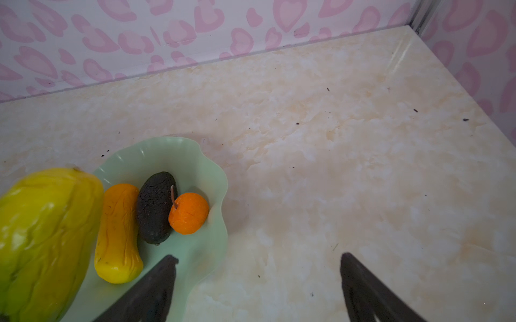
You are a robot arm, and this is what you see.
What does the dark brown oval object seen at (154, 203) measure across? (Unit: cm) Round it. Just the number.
4

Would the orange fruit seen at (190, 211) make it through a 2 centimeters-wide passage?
No.

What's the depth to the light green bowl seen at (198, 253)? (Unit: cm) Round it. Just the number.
23

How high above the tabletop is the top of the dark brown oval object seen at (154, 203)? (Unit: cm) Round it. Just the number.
5

